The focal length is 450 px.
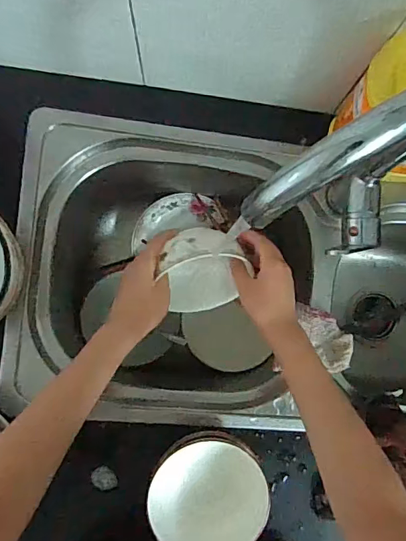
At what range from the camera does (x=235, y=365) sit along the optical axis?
0.690 m

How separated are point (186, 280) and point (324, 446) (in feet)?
0.901

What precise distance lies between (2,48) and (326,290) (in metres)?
0.486

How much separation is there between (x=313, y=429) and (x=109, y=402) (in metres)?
0.272

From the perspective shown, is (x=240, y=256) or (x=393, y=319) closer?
(x=240, y=256)

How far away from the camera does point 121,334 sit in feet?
1.573

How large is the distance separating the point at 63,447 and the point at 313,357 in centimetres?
25.7

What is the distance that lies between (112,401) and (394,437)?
0.359 m

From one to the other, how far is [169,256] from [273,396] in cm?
23.0

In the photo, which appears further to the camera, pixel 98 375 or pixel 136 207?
pixel 136 207

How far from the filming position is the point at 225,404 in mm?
587

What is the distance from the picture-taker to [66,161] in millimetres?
593

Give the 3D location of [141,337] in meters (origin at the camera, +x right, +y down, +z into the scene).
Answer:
(-0.064, 0.074, 0.493)

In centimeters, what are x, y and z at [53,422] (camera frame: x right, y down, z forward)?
(-13.2, 13.7, 41.2)

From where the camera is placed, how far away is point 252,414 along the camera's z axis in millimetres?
562

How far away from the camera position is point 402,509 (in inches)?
13.83

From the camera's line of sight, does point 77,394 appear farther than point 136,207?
No

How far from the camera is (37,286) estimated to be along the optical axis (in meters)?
0.580

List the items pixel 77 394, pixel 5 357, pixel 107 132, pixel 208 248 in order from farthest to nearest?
pixel 107 132
pixel 5 357
pixel 208 248
pixel 77 394

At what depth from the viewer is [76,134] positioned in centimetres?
59.5

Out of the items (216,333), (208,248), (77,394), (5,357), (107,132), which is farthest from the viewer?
(216,333)

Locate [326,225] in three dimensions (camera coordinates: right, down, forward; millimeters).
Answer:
(168, -59, 597)

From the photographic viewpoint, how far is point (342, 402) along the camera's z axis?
16.60 inches
